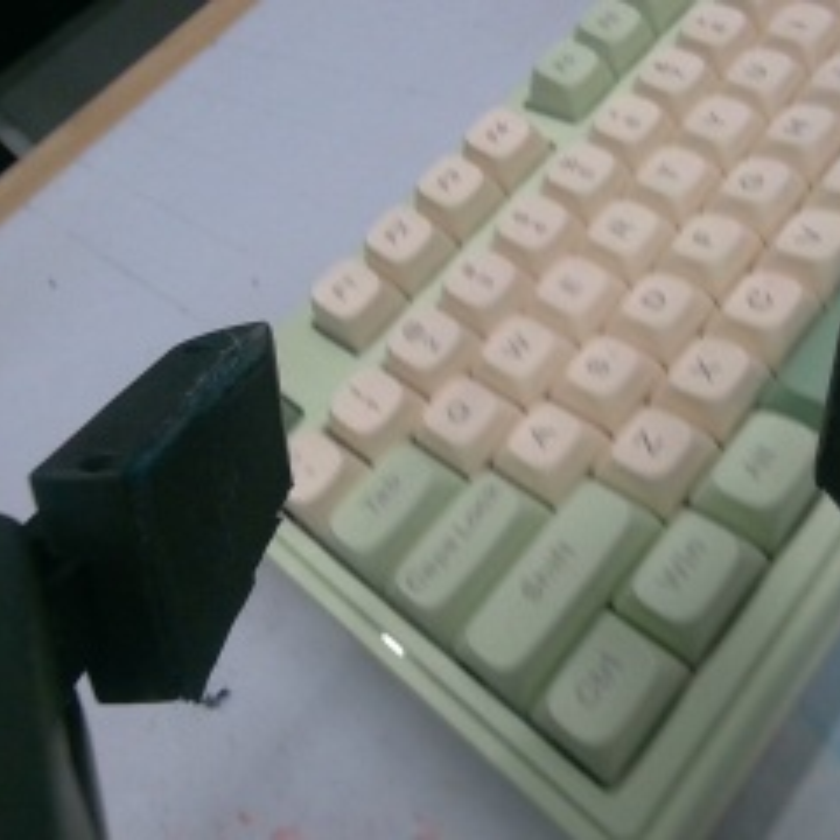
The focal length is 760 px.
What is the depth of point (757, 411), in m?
0.143
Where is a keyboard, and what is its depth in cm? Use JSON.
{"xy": [764, 169], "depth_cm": 16.8}
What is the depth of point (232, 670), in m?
0.178
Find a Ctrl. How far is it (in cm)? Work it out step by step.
Location: (621, 677)
Opposite edges: (571, 751), (647, 642)
Apparent size = √((647 - 571)² + (751 - 642)²) = 133 px
Physical size ≈ 2.1 cm
Depth = focal length × physical size / apparent size = 760 × 2.1 / 133 = 12.0 cm
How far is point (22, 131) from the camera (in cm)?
138.0
